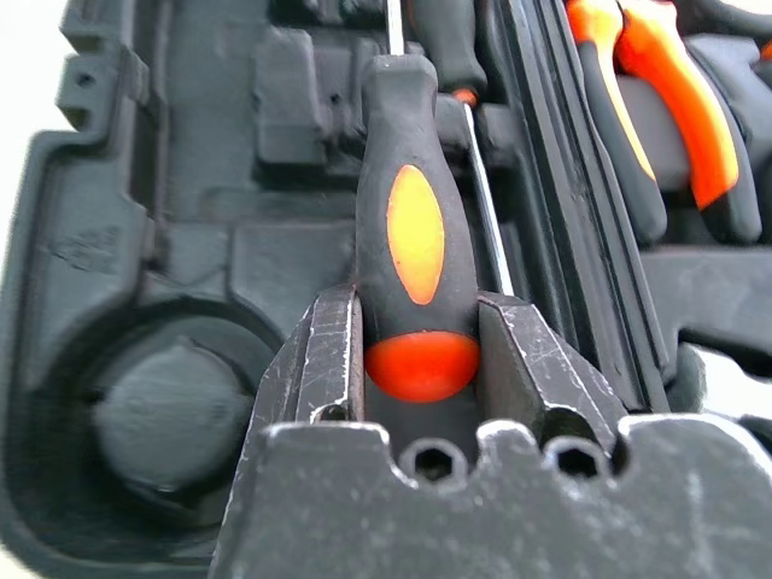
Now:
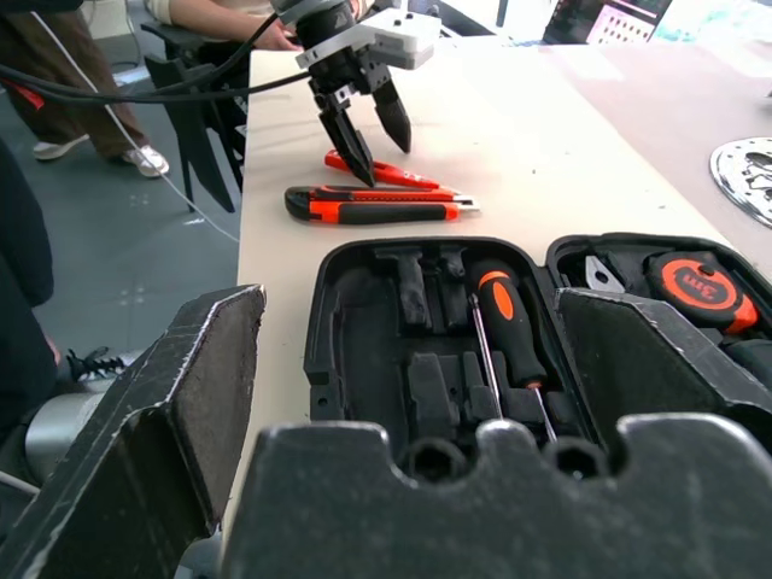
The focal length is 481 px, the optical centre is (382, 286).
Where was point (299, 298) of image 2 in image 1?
out of view
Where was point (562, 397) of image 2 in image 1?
[505, 114]
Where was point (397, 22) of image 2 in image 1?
out of view
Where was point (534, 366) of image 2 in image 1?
[469, 64]
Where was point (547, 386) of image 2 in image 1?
[483, 98]
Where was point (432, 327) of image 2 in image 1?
[319, 9]
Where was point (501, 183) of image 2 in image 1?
out of view
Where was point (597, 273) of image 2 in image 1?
out of view
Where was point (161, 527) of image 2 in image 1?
on the gripper
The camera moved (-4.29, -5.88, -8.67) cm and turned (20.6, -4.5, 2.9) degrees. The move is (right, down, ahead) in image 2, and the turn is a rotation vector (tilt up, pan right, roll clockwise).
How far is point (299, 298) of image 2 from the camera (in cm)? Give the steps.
Same point in image 1: out of view, so can't triangulate
Depth ≈ 32.3 cm
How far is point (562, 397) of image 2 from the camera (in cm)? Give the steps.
Same point in image 1: (505, 114)
Lens distortion: small
Without the rotation = (505, 114) rotated by (-20.6, 4.5, -2.9) degrees = (533, 285)
Parallax in y = 285 − 397 = -112 px
Pixels from centre = 285 − 286 = -1 px
Depth = (focal length × move down − pixels from centre × move ahead) ÷ parallax = (481 × (-5.88) − (-1) × (-8.67)) ÷ (-112) = (-2828.28 − 8.67) ÷ (-112) = -2836.95 ÷ (-112) = 25.3 cm
